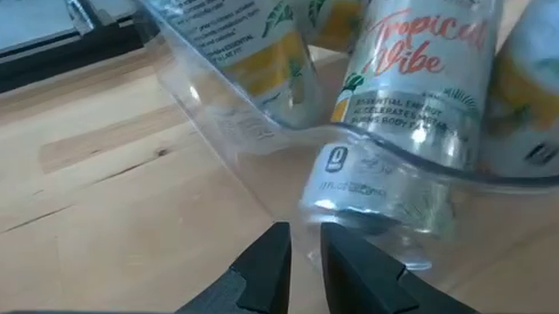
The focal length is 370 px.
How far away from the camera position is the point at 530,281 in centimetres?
15.0

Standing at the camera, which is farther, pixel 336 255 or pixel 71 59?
pixel 71 59

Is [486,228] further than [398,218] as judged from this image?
Yes

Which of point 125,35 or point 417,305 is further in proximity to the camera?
point 125,35

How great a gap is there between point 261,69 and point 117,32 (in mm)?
175

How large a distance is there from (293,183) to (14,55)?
8.53 inches

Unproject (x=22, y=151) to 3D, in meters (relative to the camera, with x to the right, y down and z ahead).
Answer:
(-0.152, -0.003, 0.216)

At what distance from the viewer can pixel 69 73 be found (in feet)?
0.88

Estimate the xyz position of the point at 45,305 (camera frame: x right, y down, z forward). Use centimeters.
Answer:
(-10.0, 6.4, 15.3)

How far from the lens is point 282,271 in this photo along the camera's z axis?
74mm

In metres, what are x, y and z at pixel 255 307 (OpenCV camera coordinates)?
(-0.004, 0.024, 0.058)

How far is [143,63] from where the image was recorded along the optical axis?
269mm

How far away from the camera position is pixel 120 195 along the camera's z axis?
0.19 m

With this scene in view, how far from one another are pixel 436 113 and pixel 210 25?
0.09 m

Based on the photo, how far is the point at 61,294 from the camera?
0.512ft

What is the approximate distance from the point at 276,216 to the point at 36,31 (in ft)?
7.46

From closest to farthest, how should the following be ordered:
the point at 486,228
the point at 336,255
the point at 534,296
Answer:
1. the point at 336,255
2. the point at 534,296
3. the point at 486,228

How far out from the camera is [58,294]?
0.16 m

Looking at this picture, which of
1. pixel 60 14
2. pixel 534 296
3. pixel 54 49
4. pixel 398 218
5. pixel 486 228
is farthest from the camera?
pixel 60 14

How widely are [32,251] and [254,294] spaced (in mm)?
157

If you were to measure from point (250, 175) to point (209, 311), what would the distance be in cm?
13.9

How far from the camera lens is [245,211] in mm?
180

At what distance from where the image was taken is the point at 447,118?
0.391 feet
